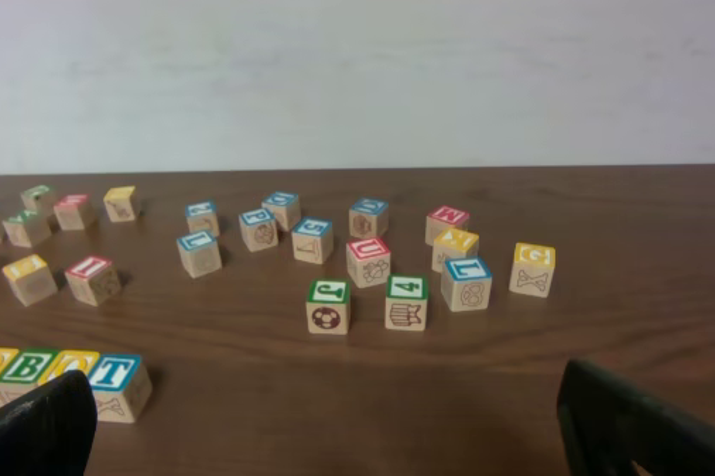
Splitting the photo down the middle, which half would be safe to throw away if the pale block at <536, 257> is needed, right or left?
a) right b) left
b)
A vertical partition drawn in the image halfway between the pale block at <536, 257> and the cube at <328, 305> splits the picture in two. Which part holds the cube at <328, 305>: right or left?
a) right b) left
b)
